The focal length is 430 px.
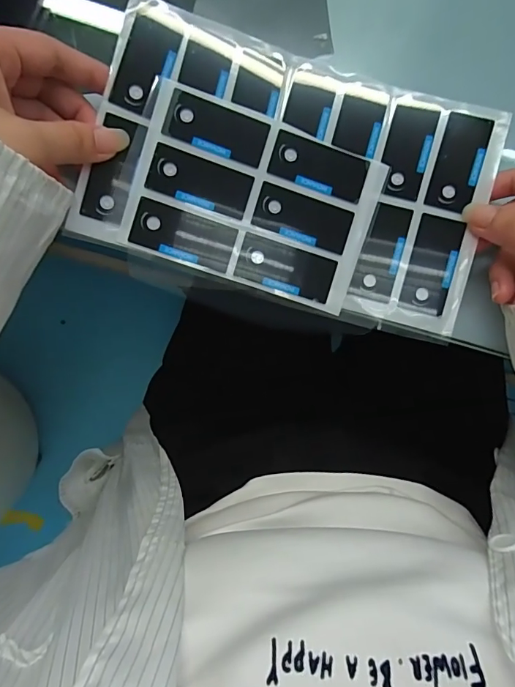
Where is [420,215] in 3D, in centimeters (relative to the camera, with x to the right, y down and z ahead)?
(10.0, -7.9, 26.7)

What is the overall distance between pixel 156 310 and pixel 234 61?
1.793 feet

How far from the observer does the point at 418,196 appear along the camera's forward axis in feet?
0.88

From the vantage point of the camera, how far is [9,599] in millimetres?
283

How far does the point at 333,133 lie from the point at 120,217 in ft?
0.46

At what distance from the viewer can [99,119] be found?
0.24m

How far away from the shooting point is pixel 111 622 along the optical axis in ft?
0.68

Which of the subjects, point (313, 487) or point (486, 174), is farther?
point (313, 487)

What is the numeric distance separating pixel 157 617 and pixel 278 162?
0.824ft

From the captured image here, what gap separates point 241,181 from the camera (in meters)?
0.26

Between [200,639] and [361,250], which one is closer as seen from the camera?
[200,639]

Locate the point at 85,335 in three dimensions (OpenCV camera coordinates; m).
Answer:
(-0.318, -0.016, 0.800)

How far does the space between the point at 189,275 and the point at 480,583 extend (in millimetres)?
235

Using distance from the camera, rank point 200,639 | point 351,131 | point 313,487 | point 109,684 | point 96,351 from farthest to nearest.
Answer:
point 96,351 > point 313,487 > point 351,131 > point 200,639 > point 109,684

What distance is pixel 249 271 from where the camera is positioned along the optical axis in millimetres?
263

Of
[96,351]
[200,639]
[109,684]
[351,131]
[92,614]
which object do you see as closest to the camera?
[109,684]

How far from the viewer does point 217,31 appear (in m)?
0.26

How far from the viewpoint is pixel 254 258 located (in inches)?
10.32

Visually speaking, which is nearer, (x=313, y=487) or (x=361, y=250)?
(x=361, y=250)

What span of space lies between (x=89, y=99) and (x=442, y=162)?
21.4 cm

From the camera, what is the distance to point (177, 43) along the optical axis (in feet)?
0.81

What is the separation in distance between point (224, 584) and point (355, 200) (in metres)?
0.24

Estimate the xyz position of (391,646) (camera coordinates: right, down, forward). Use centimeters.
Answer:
(6.2, 14.0, 20.4)
